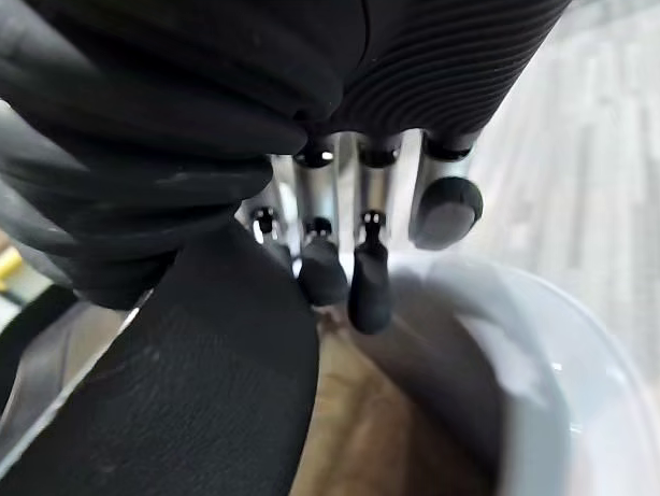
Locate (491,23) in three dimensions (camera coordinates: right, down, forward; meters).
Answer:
(0.031, -0.043, 0.065)

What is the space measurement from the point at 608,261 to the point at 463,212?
0.696m

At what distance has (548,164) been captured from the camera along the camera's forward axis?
35.28 inches

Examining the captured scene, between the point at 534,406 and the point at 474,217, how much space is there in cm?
6.5

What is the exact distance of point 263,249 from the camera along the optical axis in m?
0.086

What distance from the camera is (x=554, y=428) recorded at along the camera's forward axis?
0.333 ft

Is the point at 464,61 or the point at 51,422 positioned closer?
the point at 51,422

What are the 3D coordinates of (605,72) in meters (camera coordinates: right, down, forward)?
(0.865, -0.549, 1.052)

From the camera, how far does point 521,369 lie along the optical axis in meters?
0.164

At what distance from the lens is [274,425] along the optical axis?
0.066 metres

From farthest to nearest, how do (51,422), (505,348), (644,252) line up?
1. (644,252)
2. (505,348)
3. (51,422)

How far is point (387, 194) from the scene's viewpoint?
13.5cm

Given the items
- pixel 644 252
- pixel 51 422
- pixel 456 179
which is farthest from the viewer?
pixel 644 252

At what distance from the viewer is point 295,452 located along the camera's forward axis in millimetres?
67

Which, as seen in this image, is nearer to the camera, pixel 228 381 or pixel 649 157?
pixel 228 381

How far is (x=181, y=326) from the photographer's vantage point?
62mm

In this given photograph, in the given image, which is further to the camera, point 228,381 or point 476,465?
point 476,465

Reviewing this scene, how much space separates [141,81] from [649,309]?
723mm

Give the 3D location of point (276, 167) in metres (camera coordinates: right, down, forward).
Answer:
(-0.016, -0.025, 0.100)

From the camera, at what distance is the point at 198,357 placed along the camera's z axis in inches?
2.45

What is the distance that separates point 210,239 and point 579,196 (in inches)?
36.28

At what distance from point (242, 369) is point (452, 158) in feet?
0.284

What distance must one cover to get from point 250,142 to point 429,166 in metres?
0.065
